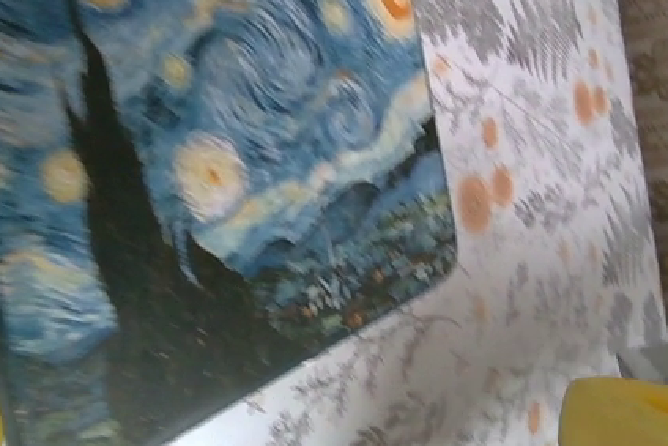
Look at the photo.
To point right at the box at x=208, y=177, I need to shift 2.4 centimeters left and 0.1 centimeters up.
The approach depth from the fingertips to the box at x=208, y=177 is about 7.8 centimeters.
